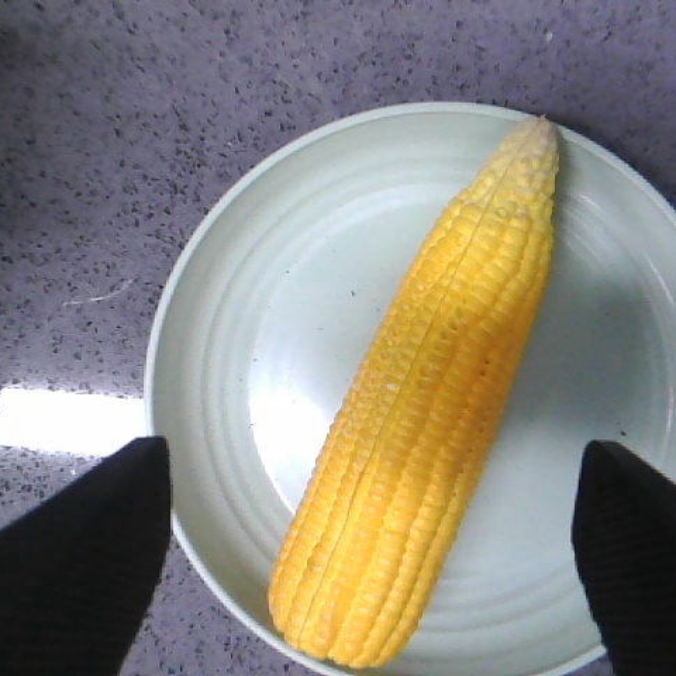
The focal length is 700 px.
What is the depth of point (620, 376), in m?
0.246
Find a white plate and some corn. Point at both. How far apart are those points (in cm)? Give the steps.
White plate: pixel (282, 285), depth ≈ 25.3 cm
Corn: pixel (413, 430), depth ≈ 21.3 cm
Difference across the image ≈ 6.5 cm
Depth difference = 25.3 − 21.3 = 4.0 cm
Total distance = √(difference across the image² + depth difference²) = √(6.5² + 4.0²) = 7.6 cm
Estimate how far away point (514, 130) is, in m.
0.230
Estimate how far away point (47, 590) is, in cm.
7.5
